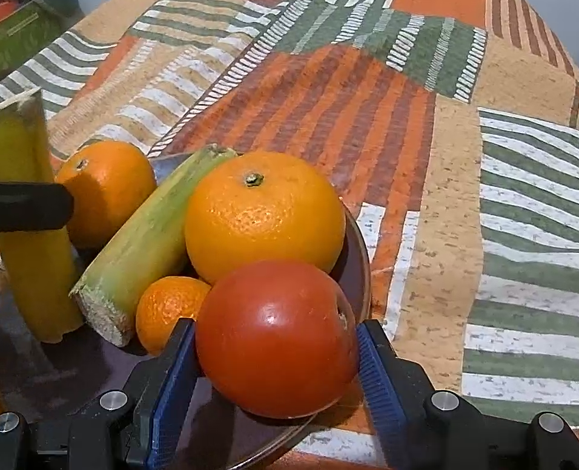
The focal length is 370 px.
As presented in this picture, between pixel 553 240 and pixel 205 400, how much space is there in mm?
192

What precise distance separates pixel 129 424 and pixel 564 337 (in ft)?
0.603

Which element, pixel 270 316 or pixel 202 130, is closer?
pixel 270 316

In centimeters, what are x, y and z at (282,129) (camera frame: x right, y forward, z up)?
(-0.4, 24.9, 7.2)

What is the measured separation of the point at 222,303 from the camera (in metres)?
0.101

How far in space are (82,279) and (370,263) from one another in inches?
4.98

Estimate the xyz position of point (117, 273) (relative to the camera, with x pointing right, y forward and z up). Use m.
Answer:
(-0.069, 0.139, -0.016)

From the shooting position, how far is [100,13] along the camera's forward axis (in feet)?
1.289

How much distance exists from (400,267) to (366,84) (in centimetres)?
18.8

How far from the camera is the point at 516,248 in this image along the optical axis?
0.538 ft

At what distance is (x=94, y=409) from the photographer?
6.8cm

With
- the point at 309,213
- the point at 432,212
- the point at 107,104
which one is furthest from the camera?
the point at 107,104

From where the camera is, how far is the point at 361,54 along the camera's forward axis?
0.956 feet

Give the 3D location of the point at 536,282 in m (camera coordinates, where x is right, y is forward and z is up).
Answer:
(0.118, 0.149, -0.022)

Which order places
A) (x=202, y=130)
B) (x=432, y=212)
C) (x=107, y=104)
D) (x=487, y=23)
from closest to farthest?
(x=432, y=212) < (x=202, y=130) < (x=107, y=104) < (x=487, y=23)

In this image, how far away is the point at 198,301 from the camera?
0.426ft

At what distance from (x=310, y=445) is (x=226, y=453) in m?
0.031

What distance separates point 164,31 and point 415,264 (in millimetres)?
388

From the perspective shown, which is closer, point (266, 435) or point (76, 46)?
point (266, 435)

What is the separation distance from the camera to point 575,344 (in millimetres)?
138

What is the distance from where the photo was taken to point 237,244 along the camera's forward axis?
0.436 ft

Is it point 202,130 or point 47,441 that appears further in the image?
point 202,130

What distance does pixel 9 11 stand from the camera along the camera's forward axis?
3.074 feet
